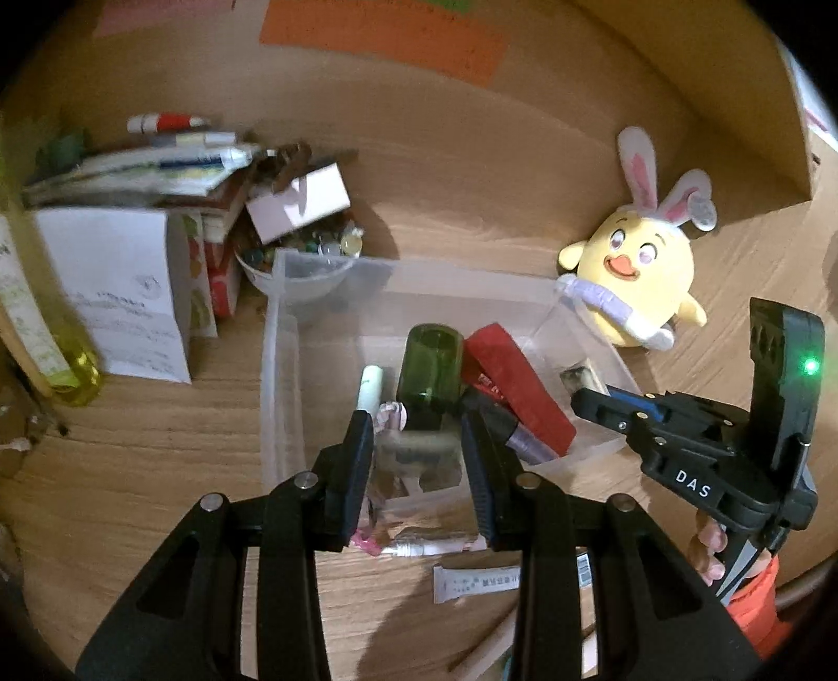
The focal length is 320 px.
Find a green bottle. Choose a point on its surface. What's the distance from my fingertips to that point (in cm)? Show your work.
Where the fingertips would meet: pixel (418, 423), depth: about 13.1 cm
Green bottle: pixel (429, 379), depth: about 20.4 cm
Ahead = object depth - fingertip depth = 20.4 - 13.1 = 7.3 cm
Right of the fingertips: about 0.7 cm
Down from the fingertips: about -0.9 cm
Total distance = sqrt(ahead^2 + right^2 + down^2) = sqrt(7.3^2 + 0.7^2 + (-0.9)^2) = 7.4 cm
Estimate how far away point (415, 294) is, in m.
0.24
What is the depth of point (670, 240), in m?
0.28
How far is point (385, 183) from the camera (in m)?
0.28
